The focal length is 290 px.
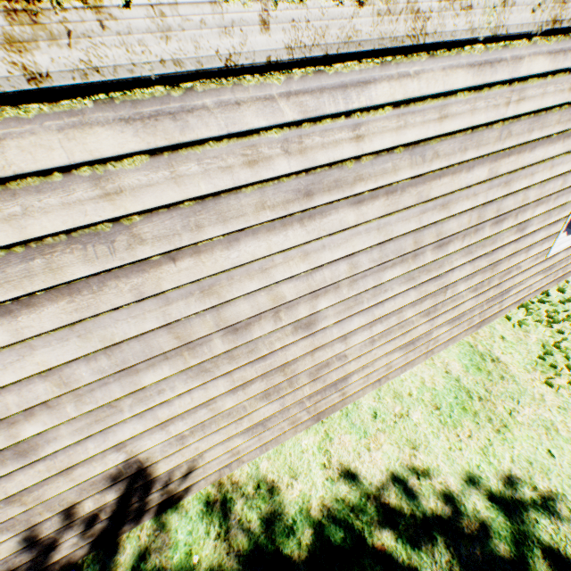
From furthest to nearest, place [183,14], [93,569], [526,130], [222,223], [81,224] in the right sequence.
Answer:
[93,569] → [526,130] → [222,223] → [81,224] → [183,14]

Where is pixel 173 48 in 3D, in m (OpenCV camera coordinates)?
(-0.44, -0.94, 1.13)

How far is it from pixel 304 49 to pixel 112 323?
5.67 feet

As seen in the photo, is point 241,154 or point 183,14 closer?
point 183,14

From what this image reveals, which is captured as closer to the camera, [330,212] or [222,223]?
[222,223]

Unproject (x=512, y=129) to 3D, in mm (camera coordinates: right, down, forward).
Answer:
(1850, -1268, 2326)

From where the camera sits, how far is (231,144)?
1.42 metres

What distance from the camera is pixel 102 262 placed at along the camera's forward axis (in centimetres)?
143

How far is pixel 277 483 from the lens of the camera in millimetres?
3076

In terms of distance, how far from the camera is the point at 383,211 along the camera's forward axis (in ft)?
7.03

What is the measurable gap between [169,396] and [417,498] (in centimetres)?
266

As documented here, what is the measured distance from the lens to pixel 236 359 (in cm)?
226

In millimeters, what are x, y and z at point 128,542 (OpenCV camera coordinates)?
(-1546, 2518, 2803)

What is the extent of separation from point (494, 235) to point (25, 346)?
4.07 metres

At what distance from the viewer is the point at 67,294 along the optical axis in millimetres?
1434

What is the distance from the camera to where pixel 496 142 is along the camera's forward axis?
2.32 meters

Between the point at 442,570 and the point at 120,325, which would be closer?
the point at 120,325

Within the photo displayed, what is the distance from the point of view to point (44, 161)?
1.13 meters

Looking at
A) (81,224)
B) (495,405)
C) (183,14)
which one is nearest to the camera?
(183,14)

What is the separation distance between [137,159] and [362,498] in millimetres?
3490

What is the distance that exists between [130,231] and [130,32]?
78 cm

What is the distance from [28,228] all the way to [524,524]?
4350mm

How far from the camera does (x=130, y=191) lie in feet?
4.34
